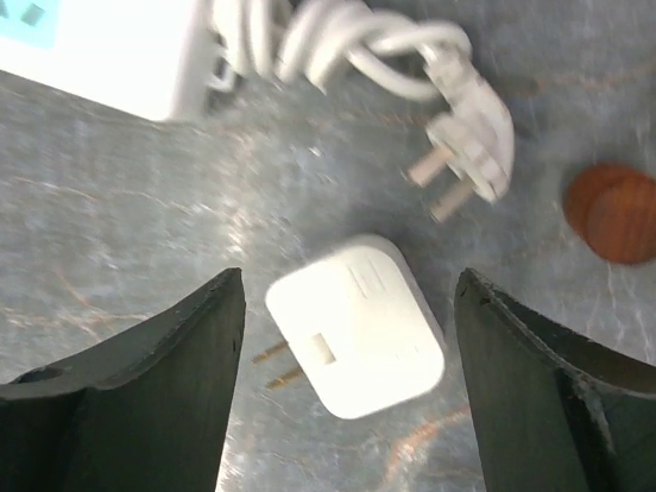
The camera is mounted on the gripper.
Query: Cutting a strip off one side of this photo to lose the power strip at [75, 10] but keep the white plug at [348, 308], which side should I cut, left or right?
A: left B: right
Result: A
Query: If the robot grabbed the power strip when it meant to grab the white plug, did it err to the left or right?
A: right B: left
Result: B
